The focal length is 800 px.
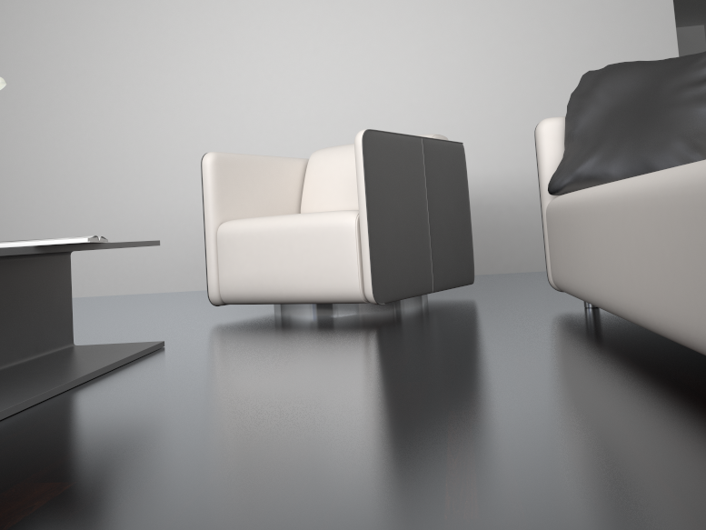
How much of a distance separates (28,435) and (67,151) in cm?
415

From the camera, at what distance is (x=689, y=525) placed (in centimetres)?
81

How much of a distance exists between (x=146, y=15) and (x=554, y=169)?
3.32 metres

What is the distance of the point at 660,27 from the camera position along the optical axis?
466 cm

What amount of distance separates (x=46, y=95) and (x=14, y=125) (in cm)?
30

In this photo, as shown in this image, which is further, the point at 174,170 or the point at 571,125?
the point at 174,170

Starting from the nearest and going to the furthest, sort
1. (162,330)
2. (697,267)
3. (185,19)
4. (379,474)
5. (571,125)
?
(379,474) → (697,267) → (571,125) → (162,330) → (185,19)

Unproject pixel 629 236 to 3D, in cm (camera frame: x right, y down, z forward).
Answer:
(57, -6, 167)

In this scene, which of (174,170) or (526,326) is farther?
(174,170)

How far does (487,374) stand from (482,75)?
3.47 meters

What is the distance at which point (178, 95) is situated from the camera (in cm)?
505

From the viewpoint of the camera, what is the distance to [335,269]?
111 inches

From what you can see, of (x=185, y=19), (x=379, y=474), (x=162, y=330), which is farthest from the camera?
(x=185, y=19)

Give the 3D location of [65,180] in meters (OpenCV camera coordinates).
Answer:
(-1.88, -0.55, 5.17)

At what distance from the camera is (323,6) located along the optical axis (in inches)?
193

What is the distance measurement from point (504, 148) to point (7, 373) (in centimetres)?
347

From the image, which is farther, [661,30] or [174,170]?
[174,170]

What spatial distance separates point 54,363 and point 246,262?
105 cm

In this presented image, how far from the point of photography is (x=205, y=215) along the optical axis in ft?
10.3

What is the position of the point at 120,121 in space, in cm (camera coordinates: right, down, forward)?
(-152, -93, 511)

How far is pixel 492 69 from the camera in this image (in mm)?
4791

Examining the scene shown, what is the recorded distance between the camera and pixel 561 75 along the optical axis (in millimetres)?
4742

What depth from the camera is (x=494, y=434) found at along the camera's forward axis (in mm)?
1195
